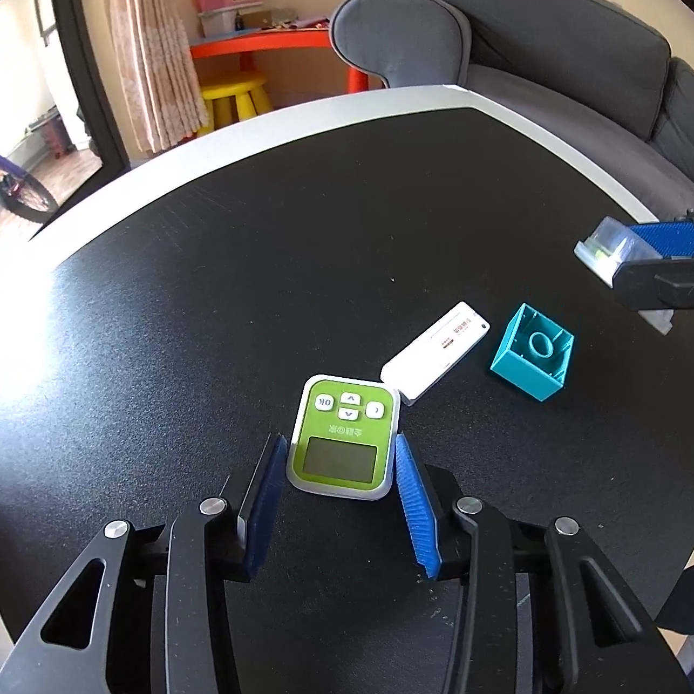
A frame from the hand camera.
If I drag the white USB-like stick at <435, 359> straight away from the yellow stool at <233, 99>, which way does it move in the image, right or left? right
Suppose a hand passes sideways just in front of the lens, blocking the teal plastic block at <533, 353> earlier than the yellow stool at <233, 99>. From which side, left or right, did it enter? right
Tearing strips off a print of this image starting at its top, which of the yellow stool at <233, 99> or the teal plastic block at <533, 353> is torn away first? the yellow stool
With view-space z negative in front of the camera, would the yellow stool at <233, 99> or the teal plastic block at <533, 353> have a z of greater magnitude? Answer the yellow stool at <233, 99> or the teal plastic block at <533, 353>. the yellow stool
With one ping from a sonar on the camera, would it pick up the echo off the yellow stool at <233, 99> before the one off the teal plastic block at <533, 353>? no
